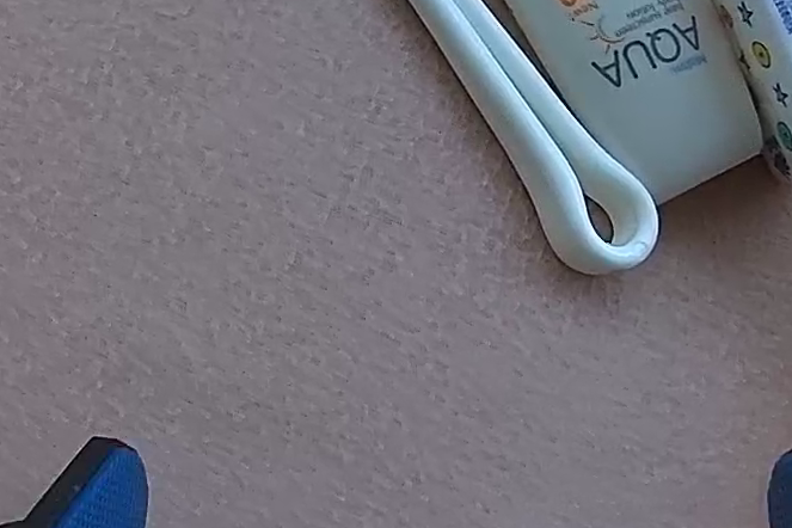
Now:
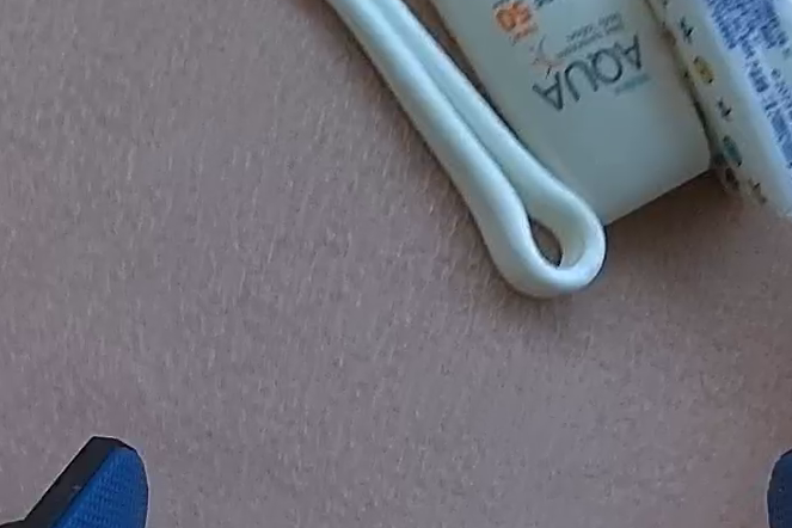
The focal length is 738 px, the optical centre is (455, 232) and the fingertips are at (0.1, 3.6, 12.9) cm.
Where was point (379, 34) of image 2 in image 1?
[437, 4]
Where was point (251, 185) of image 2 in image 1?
[303, 152]
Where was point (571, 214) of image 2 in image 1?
[625, 192]
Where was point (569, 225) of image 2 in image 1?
[622, 203]
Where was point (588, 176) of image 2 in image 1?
[642, 155]
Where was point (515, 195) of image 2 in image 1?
[570, 170]
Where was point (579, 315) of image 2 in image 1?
[630, 293]
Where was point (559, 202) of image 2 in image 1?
[613, 179]
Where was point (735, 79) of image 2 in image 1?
out of view
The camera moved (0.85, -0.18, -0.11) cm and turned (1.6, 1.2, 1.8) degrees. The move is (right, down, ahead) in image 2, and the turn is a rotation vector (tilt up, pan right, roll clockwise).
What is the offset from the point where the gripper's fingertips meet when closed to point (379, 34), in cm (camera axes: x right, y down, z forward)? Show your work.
Match in image 1: (437, 4)
Lens distortion: small
Without the rotation = (437, 4) rotated by (-1.6, -1.2, -1.8) degrees = (415, 27)
Disparity in x = 415 - 379 = 36 px
Pixels from centre = 415 - 455 = -40 px
Depth = (focal length * move right - pixels from centre * move ahead) / disparity = (738 * 0.85 - (-40) * (-0.11)) / 36 = (627.3 - 4.4) / 36 = 622.9 / 36 = 17.3 cm
Right of the camera ≈ -1.8 cm
Down from the camera ≈ -4.8 cm
From the fingertips = (right, down, depth) - fingertips = (-1.8, -4.8, 17.3) - (0.1, 3.6, 12.9) = (-1.9, -8.4, 4.4) cm
Between the fingers? no
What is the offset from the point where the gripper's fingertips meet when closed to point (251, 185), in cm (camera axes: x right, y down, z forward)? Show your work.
Match in image 1: (303, 152)
Lens distortion: too large to triangulate
Estimated depth ≈ 15.7 cm
Right of the camera ≈ -4.5 cm
Down from the camera ≈ -1.0 cm
From the fingertips = (right, down, depth) - fingertips = (-4.5, -1.0, 15.7) - (0.1, 3.6, 12.9) = (-4.6, -4.6, 2.8) cm
Between the fingers? no
